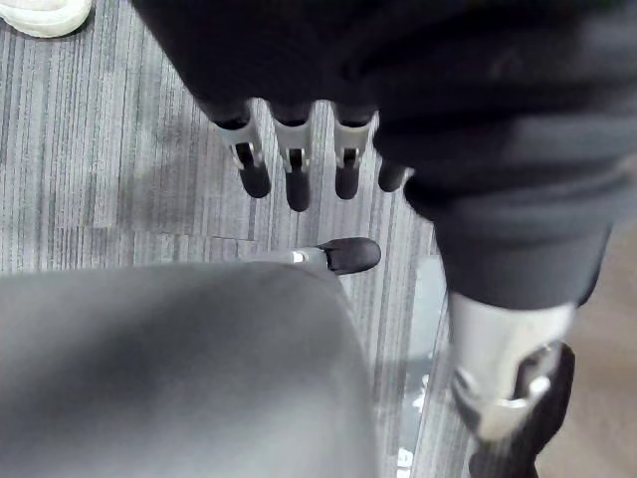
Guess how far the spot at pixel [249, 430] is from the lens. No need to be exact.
Around 8cm.

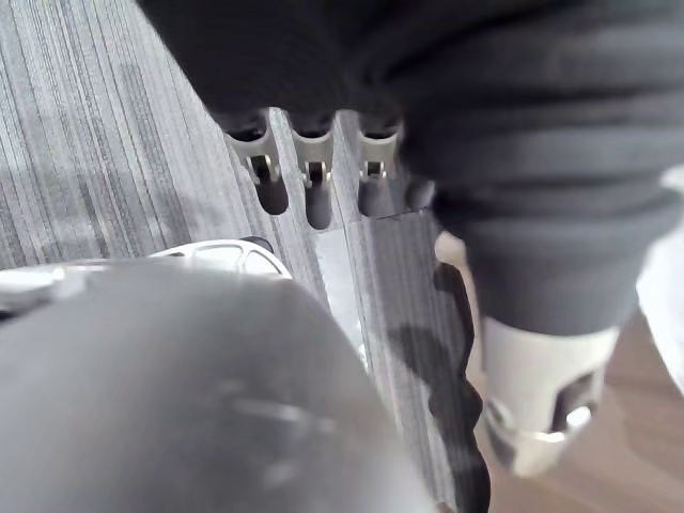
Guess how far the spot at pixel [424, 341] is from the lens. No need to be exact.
Around 68cm.

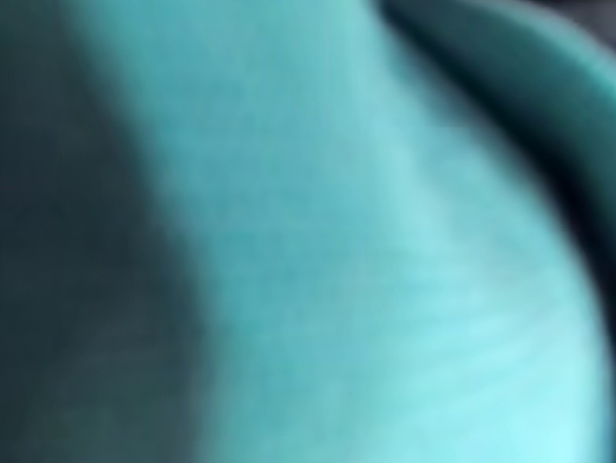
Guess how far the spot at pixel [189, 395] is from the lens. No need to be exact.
Around 3cm.

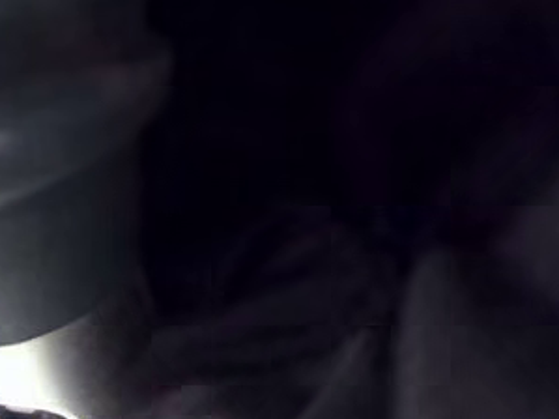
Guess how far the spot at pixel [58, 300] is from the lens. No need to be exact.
Around 7cm.

